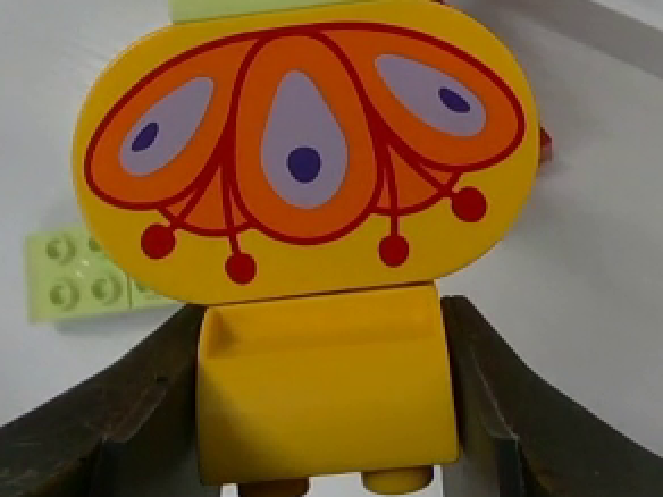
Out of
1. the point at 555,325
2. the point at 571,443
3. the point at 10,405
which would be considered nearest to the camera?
the point at 571,443

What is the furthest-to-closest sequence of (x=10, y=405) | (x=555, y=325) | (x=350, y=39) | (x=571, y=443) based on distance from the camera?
(x=10, y=405), (x=555, y=325), (x=350, y=39), (x=571, y=443)

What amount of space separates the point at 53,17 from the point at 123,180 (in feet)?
0.867

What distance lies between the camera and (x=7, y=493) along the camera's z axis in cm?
6.8

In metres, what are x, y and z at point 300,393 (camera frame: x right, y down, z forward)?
(-0.004, 0.018, 0.110)

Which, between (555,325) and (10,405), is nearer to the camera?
(555,325)

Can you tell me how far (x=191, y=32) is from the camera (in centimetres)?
11.7

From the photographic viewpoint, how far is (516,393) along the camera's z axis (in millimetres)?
99

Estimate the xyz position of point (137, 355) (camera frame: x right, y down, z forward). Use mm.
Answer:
(-24, 13, 113)

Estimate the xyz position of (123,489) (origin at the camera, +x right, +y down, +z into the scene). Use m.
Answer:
(-0.019, 0.022, 0.082)

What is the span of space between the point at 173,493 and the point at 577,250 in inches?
8.80

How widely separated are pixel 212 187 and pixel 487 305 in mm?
202

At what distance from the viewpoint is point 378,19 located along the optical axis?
115 mm

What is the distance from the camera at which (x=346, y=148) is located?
0.118m

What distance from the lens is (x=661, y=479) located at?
74 millimetres

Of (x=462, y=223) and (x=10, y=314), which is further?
(x=10, y=314)

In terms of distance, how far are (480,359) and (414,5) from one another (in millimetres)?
47

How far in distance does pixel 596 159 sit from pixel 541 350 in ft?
0.222

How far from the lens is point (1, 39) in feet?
1.186

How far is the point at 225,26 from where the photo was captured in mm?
117

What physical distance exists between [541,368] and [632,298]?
38 millimetres

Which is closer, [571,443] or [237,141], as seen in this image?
[571,443]

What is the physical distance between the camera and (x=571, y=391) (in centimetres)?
29.8
